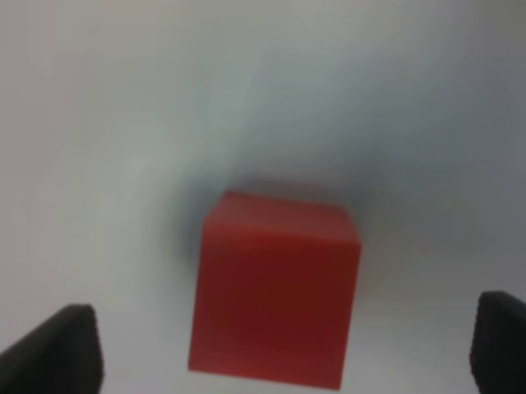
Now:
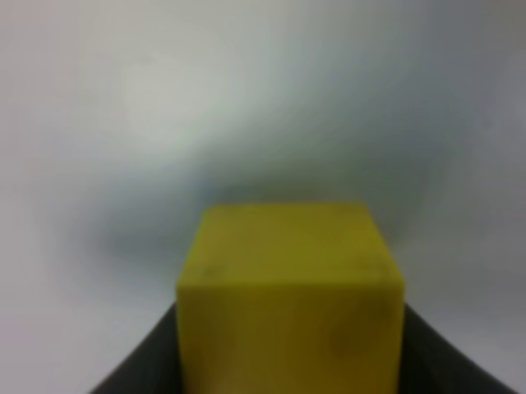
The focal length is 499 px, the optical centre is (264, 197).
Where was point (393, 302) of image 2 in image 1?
moved
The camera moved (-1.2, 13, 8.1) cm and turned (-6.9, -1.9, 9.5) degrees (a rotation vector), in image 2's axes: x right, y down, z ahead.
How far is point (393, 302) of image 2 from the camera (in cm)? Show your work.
Match in image 1: it moved, so can't triangulate
Depth ≈ 9.7 cm
